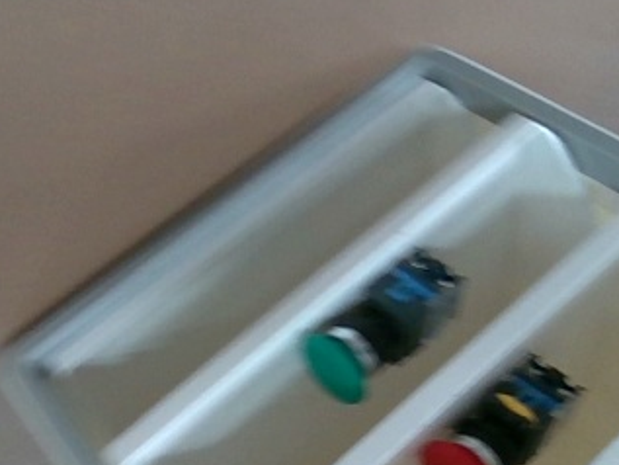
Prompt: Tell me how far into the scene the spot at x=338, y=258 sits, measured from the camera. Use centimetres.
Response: 33.8

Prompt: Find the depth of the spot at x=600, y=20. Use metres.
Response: 0.563

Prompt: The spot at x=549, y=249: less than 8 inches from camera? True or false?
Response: False.

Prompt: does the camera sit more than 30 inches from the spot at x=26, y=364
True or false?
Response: False.

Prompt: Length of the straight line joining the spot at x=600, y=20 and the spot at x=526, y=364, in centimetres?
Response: 31.4

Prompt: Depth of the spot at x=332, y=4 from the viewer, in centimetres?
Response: 37.6

